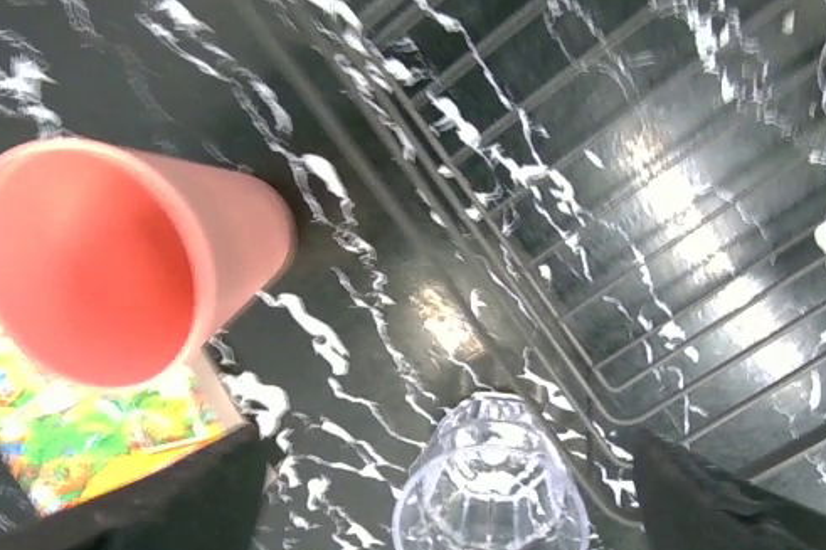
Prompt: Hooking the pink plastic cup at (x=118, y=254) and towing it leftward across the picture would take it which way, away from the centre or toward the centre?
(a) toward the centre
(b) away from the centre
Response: (b) away from the centre

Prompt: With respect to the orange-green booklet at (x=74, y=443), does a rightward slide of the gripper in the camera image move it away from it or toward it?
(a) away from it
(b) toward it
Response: (a) away from it

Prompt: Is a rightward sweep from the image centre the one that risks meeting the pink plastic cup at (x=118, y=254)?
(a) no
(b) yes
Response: (a) no

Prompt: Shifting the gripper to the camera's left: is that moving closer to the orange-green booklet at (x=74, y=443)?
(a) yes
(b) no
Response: (a) yes

